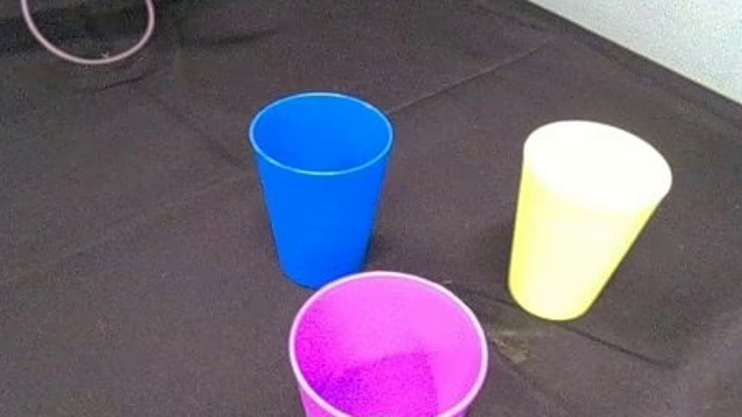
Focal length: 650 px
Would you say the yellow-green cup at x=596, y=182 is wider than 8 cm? No
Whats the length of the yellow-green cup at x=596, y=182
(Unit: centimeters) I make the yellow-green cup at x=596, y=182 about 9.3 cm.
